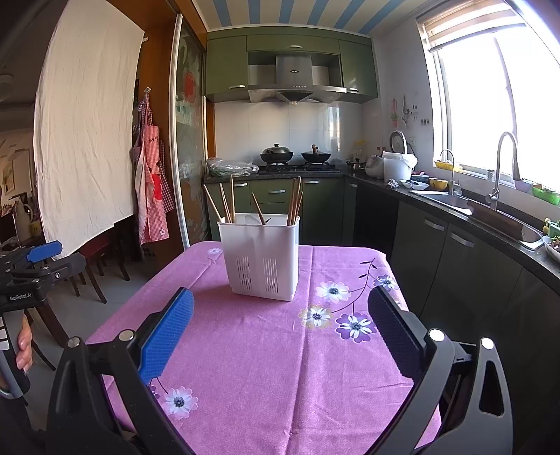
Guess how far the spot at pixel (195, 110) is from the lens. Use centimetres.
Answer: 159.1 centimetres
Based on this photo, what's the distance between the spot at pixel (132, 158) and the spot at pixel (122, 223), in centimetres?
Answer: 111.8 centimetres
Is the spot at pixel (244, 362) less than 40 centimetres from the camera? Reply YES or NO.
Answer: YES
